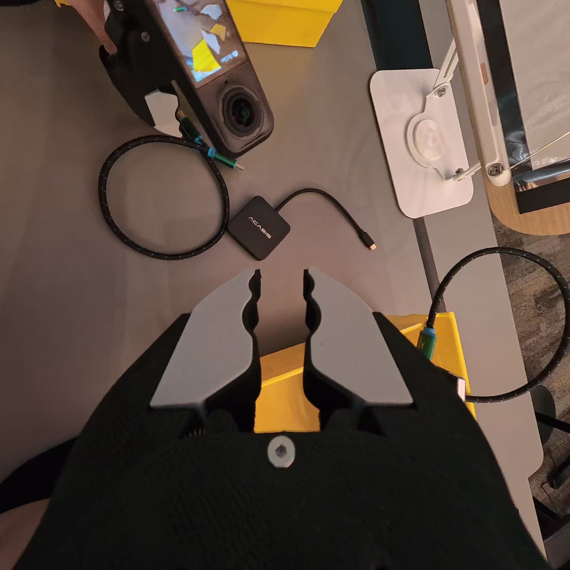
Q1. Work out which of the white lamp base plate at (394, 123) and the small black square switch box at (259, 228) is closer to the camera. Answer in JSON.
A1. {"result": "small black square switch box"}

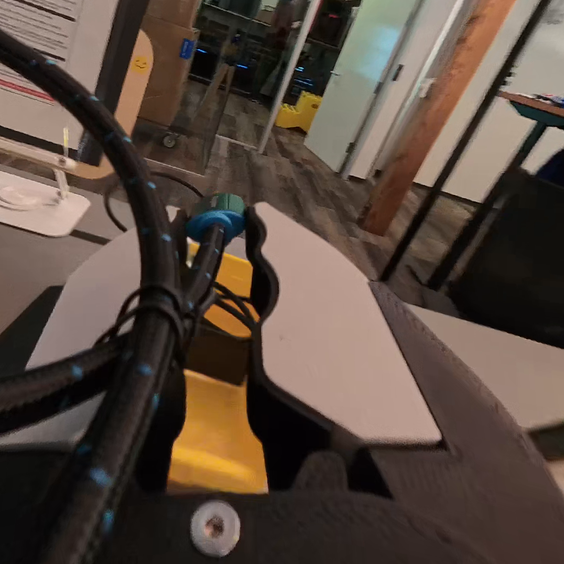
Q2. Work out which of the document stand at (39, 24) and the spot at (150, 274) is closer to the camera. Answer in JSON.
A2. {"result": "spot at (150, 274)"}

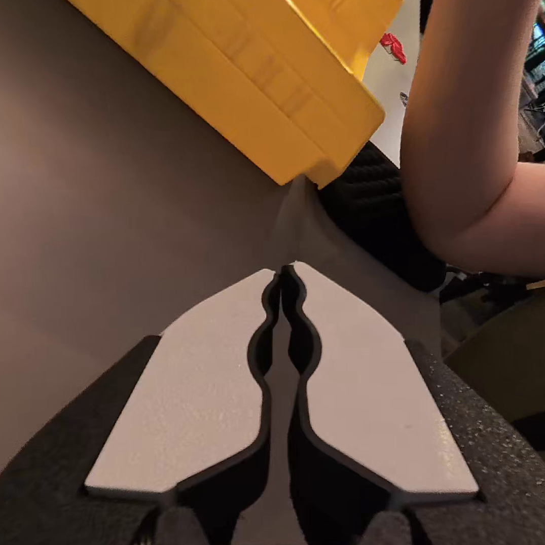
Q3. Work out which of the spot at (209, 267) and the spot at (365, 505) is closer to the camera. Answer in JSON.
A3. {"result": "spot at (365, 505)"}

